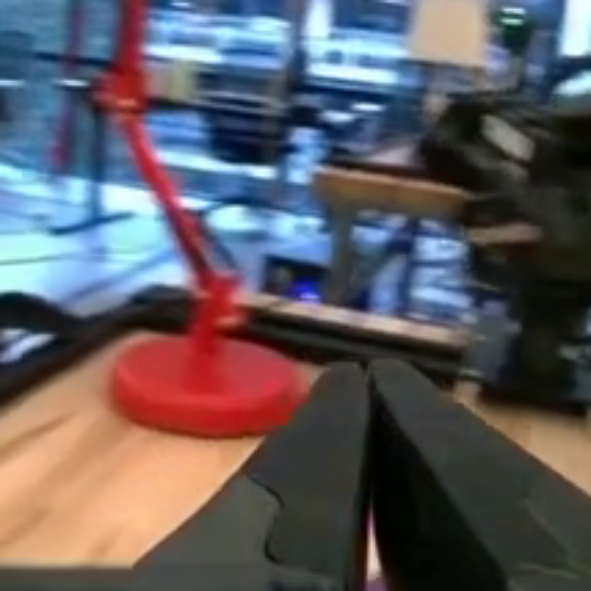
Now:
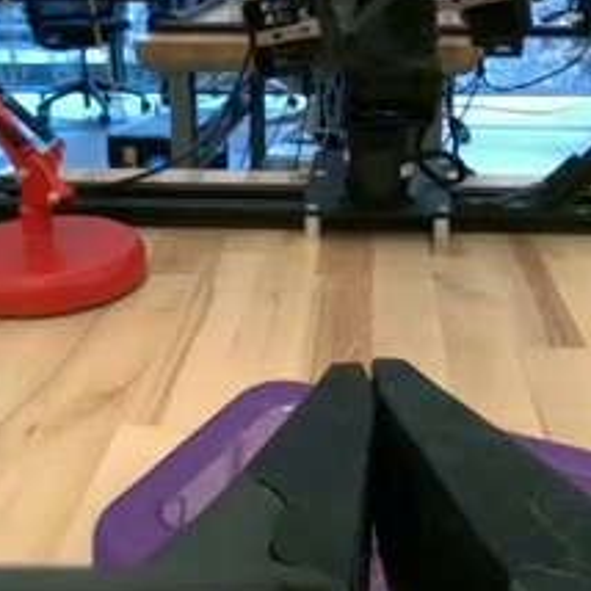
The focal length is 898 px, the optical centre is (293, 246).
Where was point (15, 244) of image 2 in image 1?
[183, 359]
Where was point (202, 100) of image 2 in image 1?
[360, 232]
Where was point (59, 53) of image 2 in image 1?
[227, 165]
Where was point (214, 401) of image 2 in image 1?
hidden
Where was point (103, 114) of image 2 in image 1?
[260, 230]
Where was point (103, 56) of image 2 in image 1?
[269, 174]
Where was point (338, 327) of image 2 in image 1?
hidden
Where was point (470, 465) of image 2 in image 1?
on the gripper
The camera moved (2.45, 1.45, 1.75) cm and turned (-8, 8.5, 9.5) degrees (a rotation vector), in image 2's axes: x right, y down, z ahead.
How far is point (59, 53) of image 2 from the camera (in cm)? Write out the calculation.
In image 1: (227, 165)
Lens distortion: small
Corrected for the turn = (227, 165) rotated by (8, -8.5, -9.5) degrees = (64, 57)
Shift in x = 64 - 59 = 5 px, too small to triangulate
Depth by eye ≈ 404.5 cm
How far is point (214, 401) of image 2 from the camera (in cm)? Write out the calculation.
In image 1: hidden, so can't triangulate
Depth by eye ≈ 48.9 cm
